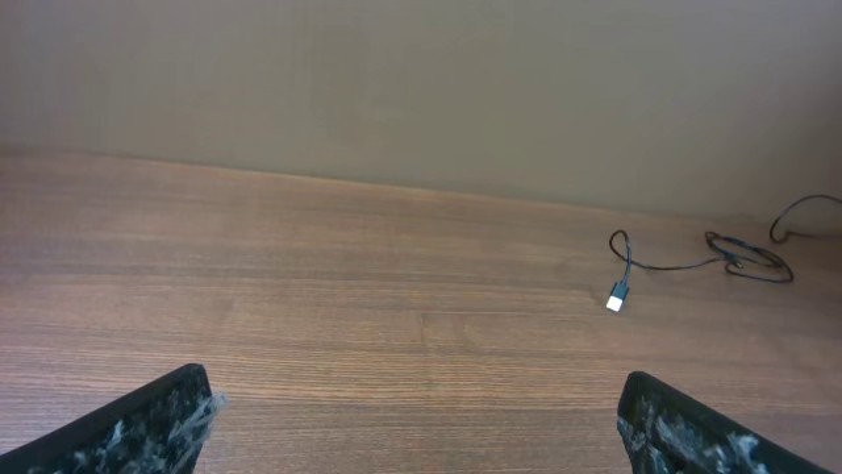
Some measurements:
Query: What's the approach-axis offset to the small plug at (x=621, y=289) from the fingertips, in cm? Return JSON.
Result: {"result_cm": 31.0}
